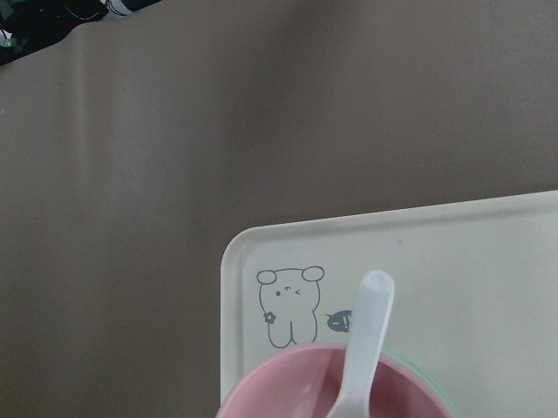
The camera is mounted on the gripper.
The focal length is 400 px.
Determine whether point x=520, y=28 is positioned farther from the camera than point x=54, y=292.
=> No.
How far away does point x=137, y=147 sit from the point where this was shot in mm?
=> Close to 458 millimetres.
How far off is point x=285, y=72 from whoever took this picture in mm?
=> It's about 404 millimetres away.
